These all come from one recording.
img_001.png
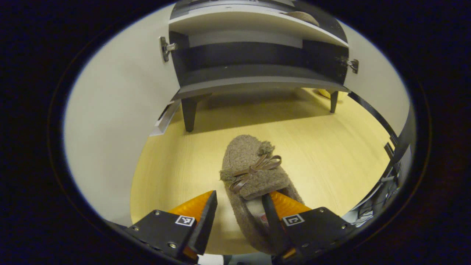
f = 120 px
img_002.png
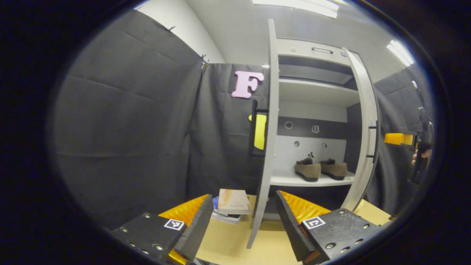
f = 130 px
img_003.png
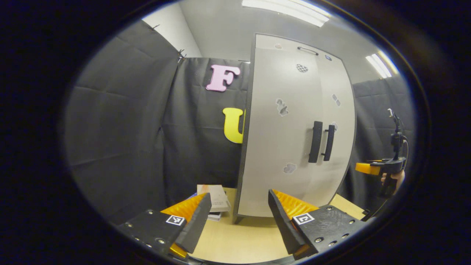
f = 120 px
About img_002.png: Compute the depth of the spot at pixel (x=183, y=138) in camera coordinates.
43.8 inches.
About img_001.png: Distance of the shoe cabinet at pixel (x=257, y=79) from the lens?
8.7 inches.
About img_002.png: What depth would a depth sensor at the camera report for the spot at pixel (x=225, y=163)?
44.3 inches.
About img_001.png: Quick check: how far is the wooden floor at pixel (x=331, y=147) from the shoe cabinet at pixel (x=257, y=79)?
10.2 inches.
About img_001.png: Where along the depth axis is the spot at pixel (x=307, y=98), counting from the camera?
15.5 inches.
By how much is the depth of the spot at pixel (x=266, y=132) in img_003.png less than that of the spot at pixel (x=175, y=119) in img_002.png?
23.3 inches.
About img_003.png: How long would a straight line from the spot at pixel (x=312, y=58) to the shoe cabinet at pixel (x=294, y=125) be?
16.0 inches.
